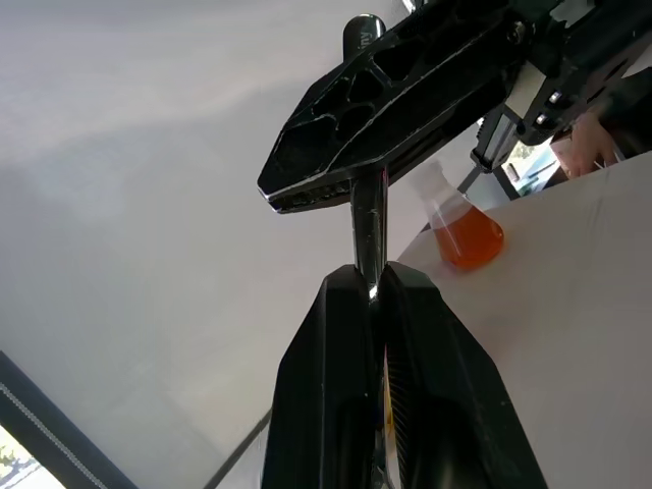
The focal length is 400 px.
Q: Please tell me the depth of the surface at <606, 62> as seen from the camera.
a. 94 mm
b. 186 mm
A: a.
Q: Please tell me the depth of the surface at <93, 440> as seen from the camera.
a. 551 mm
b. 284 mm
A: a.
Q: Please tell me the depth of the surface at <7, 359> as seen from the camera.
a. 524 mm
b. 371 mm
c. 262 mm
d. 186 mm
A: a.
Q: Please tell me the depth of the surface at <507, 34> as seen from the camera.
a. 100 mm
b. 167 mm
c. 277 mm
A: a.
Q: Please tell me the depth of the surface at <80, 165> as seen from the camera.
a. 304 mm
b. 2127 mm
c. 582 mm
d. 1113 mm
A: c.
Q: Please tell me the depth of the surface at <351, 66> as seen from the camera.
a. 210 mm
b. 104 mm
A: b.
